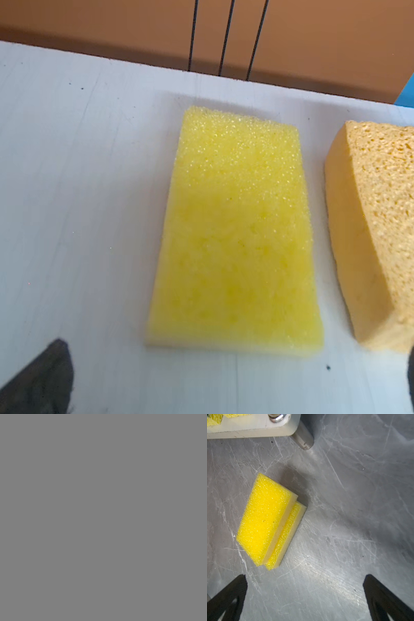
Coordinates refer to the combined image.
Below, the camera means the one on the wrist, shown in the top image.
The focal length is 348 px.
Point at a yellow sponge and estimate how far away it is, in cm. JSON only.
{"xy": [234, 234], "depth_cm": 15.2}
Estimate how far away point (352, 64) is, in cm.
42.3
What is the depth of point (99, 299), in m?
0.14
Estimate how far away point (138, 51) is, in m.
0.41
